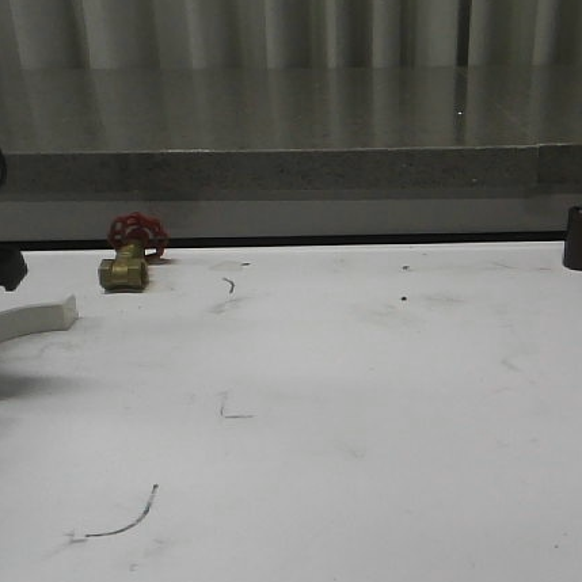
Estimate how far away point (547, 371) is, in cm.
44.6
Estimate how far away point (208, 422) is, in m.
0.398
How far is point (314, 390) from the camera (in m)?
0.428
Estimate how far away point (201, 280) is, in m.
0.588
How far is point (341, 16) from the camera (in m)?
1.182
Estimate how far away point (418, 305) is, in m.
0.539
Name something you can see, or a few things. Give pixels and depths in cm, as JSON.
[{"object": "brass valve red handwheel", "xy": [137, 239], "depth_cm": 59.8}, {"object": "grey stone counter slab", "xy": [440, 130], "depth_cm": 124.2}]
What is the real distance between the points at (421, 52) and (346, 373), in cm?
94.2
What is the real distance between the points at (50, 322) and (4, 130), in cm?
97.8
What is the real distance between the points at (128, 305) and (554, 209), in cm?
40.5
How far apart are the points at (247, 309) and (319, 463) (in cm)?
20.2
